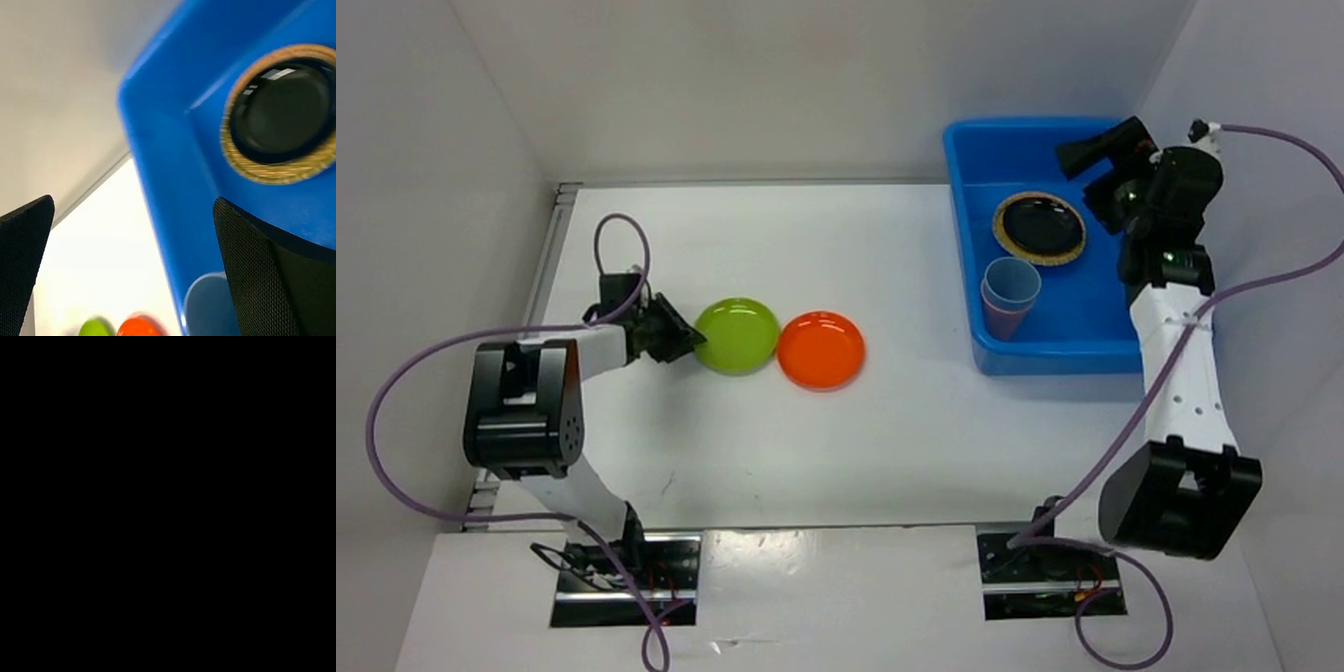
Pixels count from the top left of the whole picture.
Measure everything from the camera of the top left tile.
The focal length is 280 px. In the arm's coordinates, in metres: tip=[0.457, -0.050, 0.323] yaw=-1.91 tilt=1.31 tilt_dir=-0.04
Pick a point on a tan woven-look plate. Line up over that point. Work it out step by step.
Tan woven-look plate: at (288, 171)
Spot straight below the gripper: (320, 231)
Gap right in the image ≈ -0.011 m
Gap up in the image ≈ 0.070 m
Image right, in the arm's axes = (cos(yaw), sin(yaw)) = (cos(-1.91), sin(-1.91)) = (-0.333, -0.943)
Image up, in the arm's axes = (-sin(yaw), cos(yaw)) = (0.943, -0.333)
Move = gap right × image right + gap up × image up = -0.011 × (-0.333, -0.943) + 0.070 × (0.943, -0.333) = (0.070, -0.013) m
Goal = tip + move = (0.457, -0.050) + (0.070, -0.013) = (0.527, -0.063) m
Distance to move = √(0.070² + (-0.013)²) = 0.071 m
Lined up to begin with (within 0.02 m)? 0.071 ≥ 0.02, so no
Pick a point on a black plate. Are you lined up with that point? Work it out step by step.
Black plate: at (288, 105)
Spot straight below the gripper: (320, 231)
Gap right in the image ≈ 0.001 m
Gap up in the image ≈ 0.158 m
Image right, in the arm's axes = (cos(yaw), sin(yaw)) = (cos(-1.91), sin(-1.91)) = (-0.333, -0.943)
Image up, in the arm's axes = (-sin(yaw), cos(yaw)) = (0.943, -0.333)
Move = gap right × image right + gap up × image up = 0.001 × (-0.333, -0.943) + 0.158 × (0.943, -0.333) = (0.149, -0.054) m
Goal = tip + move = (0.457, -0.050) + (0.149, -0.054) = (0.606, -0.104) m
Distance to move = √(0.149² + (-0.054)²) = 0.158 m
Lined up (within 0.02 m)? 0.158 ≥ 0.02, so no
